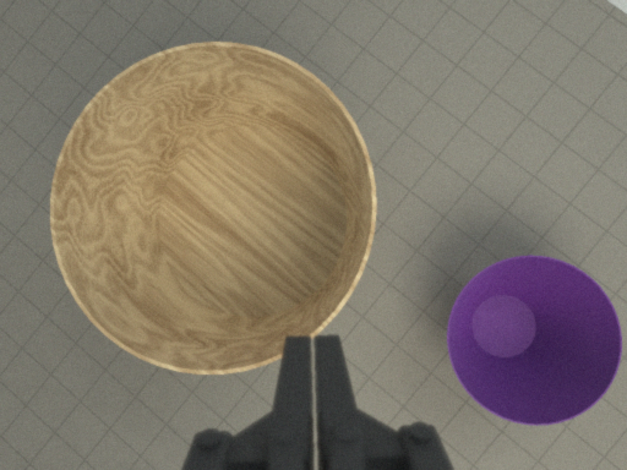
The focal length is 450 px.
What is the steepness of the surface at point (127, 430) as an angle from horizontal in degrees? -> 0°.
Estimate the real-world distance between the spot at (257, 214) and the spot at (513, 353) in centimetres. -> 26 cm.
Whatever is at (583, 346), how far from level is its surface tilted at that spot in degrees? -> 62°.
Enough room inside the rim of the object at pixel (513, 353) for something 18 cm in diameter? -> No.
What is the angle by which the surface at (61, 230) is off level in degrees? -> 86°.
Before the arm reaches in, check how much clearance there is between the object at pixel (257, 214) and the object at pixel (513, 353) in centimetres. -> 8 cm.
